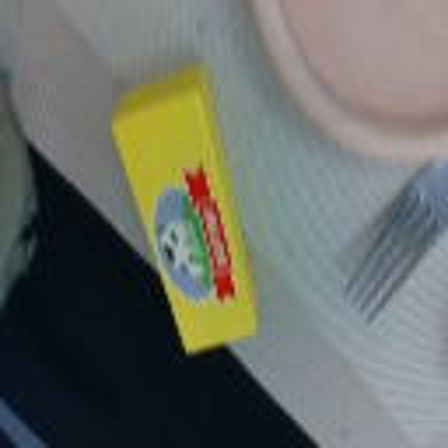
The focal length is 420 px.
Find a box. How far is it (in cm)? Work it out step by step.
Location: (166, 134)
Edges: (143, 222), (231, 200)
Span in the image = √((231 - 143)² + (222 - 200)²) = 91 px
Real span ≈ 3.7 cm
Distance = focal length × real span / span in the image = 420 × 3.7 / 91 = 17.1 cm
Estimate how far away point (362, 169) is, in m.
0.176
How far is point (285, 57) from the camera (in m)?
0.150
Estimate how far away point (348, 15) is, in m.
0.154
